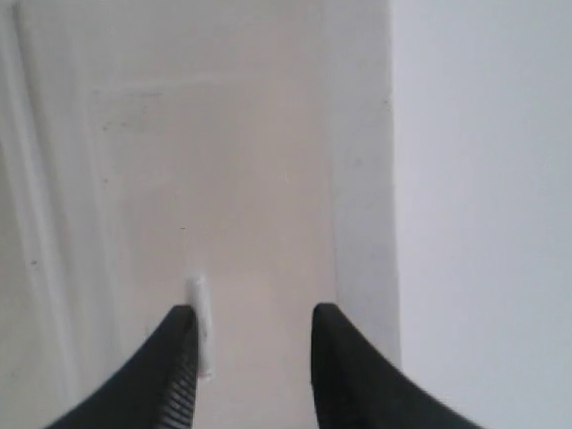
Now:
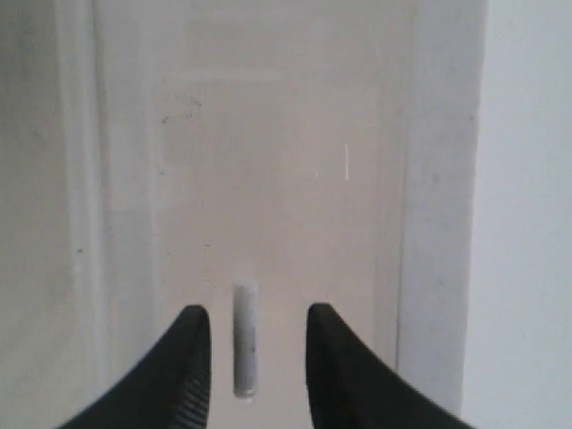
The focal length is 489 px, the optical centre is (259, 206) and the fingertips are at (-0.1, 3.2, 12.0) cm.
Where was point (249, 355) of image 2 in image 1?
[204, 340]
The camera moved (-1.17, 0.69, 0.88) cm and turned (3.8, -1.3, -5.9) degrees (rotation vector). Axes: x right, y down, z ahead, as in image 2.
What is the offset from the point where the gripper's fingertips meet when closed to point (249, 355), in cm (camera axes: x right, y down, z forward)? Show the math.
Match in image 1: (204, 340)
Lens distortion: small
Without the rotation = (204, 340) rotated by (-3.8, 1.3, 5.9) degrees = (199, 369)
Parallax in x = 199 − 249 = -50 px
Pixels from centre = 199 − 259 = -60 px
Depth = (focal length × move right − pixels from centre × move ahead) ÷ parallax = (489 × (-1.17) − (-60) × 0.88) ÷ (-50) = (-572.13 − (-52.8)) ÷ (-50) = -519.33 ÷ (-50) = 10.4 cm
Right of the camera = (x − centre x) × depth ÷ focal length = (249 − 259) × 10.4 ÷ 489 = -0.2 cm
Down from the camera = (y − centre y) × depth ÷ focal length = (355 − 206) × 10.4 ÷ 489 = 3.2 cm
Offset = (right, down, depth) − fingertips = (-0.2, 3.2, 10.4) − (-0.1, 3.2, 12.0) = (-0.1, 0.0, -1.6) cm
Is that point where the fingertips would close? yes
